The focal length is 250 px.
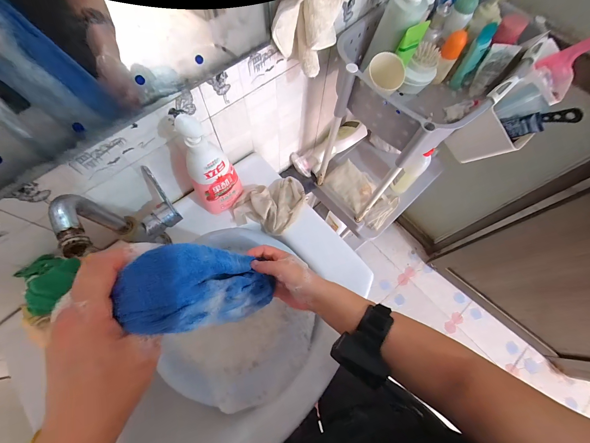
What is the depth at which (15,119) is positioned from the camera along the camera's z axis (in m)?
0.322

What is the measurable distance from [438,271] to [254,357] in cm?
118.7

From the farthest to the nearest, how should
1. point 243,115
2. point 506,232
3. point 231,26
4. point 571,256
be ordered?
1. point 506,232
2. point 571,256
3. point 243,115
4. point 231,26

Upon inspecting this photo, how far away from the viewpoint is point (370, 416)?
36.7 cm

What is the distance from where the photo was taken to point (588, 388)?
3.700 ft

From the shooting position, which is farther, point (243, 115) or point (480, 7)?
point (480, 7)

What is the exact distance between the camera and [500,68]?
1.768ft

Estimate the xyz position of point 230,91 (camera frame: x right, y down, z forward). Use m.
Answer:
(-0.109, -0.220, 0.431)

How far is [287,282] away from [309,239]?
0.573 feet

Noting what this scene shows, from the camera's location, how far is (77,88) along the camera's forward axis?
45.1 centimetres

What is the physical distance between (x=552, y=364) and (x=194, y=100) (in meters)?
1.757

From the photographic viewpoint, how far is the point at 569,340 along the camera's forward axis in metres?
1.038

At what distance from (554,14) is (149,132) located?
89.3 cm

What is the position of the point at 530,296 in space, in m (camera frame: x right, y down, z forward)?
(0.957, 0.302, 1.033)

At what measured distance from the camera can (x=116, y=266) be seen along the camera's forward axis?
6.92 inches

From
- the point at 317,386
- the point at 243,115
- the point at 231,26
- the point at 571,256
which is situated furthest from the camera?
the point at 571,256

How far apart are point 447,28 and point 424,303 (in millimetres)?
1143

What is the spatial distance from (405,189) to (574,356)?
1038 millimetres

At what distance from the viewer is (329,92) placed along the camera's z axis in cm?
63.5

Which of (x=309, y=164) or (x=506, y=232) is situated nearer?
(x=309, y=164)

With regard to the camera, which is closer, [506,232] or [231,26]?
[231,26]

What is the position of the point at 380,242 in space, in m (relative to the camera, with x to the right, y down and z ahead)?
(0.459, 0.113, 1.373)

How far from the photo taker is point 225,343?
47.1 centimetres
